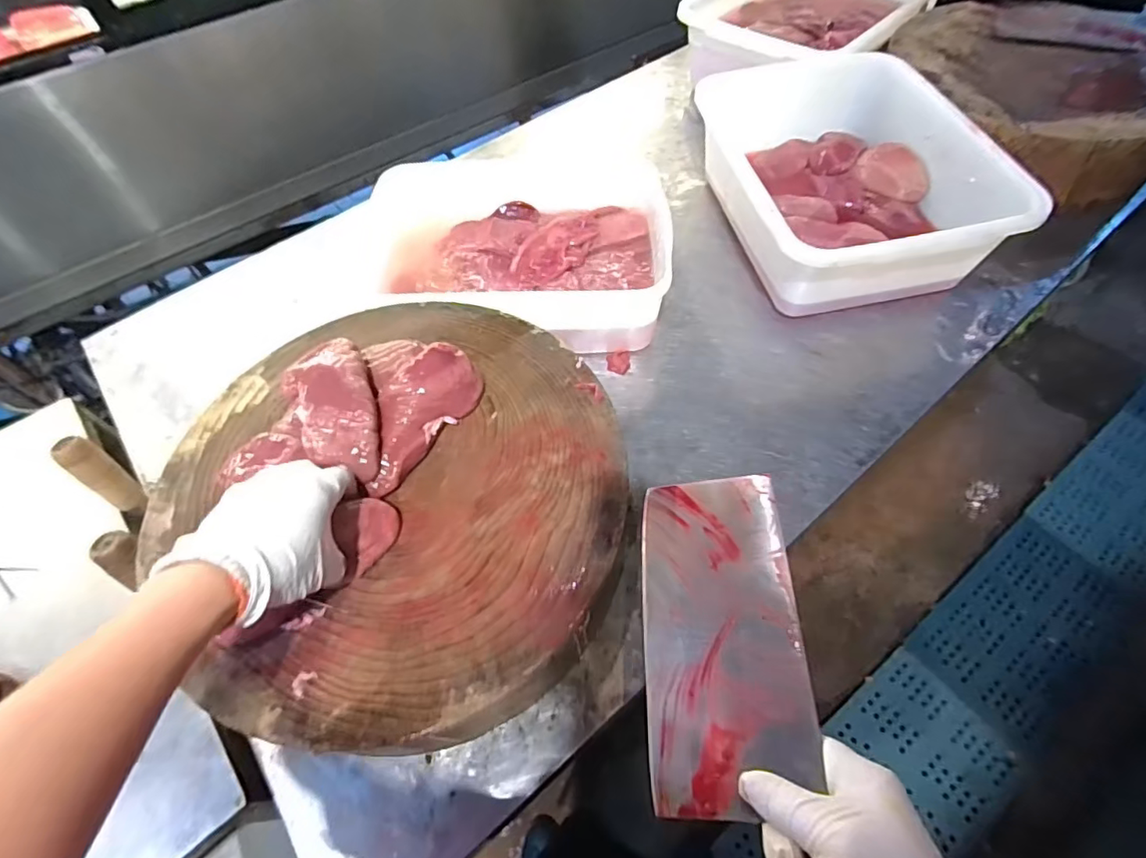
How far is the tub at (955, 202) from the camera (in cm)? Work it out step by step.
Endpoints: (710, 188), (1046, 190)
Actual size ≈ 42.3 cm
Apparent size = sqrt((1046 - 710)^2 + (190 - 188)^2) = 336 px
Focal length ≈ 540 px
Depth = focal length * actual size / apparent size = 540 * 42.3 / 336 = 68.0 cm
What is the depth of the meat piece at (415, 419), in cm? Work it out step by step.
Endpoints: (382, 342), (382, 498)
Actual size ≈ 13.8 cm
Apparent size = 498 - 342 = 156 px
Depth = focal length * actual size / apparent size = 540 * 13.8 / 156 = 47.8 cm
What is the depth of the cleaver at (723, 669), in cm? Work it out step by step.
Endpoints: (708, 480), (741, 822)
Actual size ≈ 22.2 cm
Apparent size = sqrt((741 - 708)^2 + (822 - 480)^2) = 344 px
Depth = focal length * actual size / apparent size = 540 * 22.2 / 344 = 34.8 cm
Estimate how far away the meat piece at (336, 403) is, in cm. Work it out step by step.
Endpoints: (320, 344), (364, 484)
Actual size ≈ 12.4 cm
Apparent size = sqrt((364 - 320)^2 + (484 - 344)^2) = 147 px
Depth = focal length * actual size / apparent size = 540 * 12.4 / 147 = 45.6 cm
